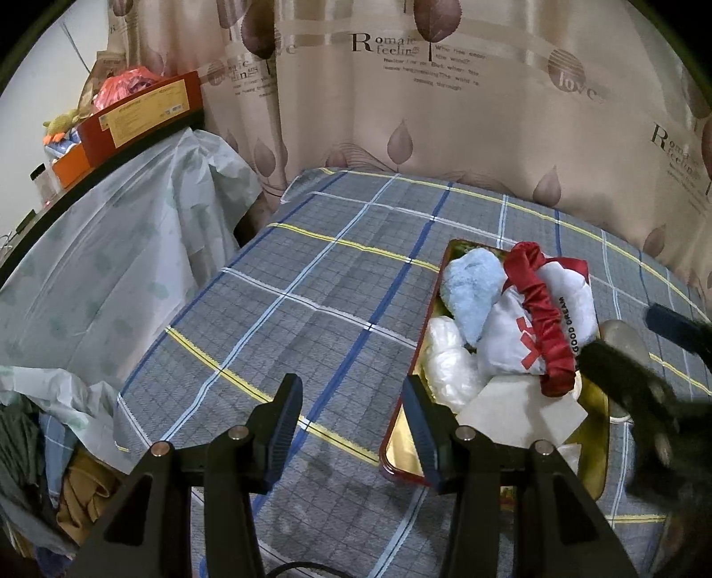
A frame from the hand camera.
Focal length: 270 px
(1) farther from camera: the pale blue fluffy cloth @ 471,289 or the curtain @ 445,111?
Solution: In this photo, of the pale blue fluffy cloth @ 471,289 and the curtain @ 445,111, the more distant one is the curtain.
(2) Say the depth of the surface at 375,519.
Solution: The scene depth at the surface at 375,519 is 0.150 m.
(3) For my depth test, please say which of the surface at 194,134 and the surface at 363,211 is the farther object.
Solution: When the surface at 194,134 and the surface at 363,211 are compared by camera distance, the farther is the surface at 194,134.
(4) Estimate the camera's range to the surface at 269,407.
Solution: Looking through the camera, the surface at 269,407 is about 0.090 m away.
(5) How far is the surface at 487,448 from where the picture was taken?
Solution: As far as I can tell, the surface at 487,448 is 0.066 m from the camera.
(6) Give the depth of the surface at 534,248 relative to the camera.
Solution: From the lens, the surface at 534,248 is about 0.164 m away.
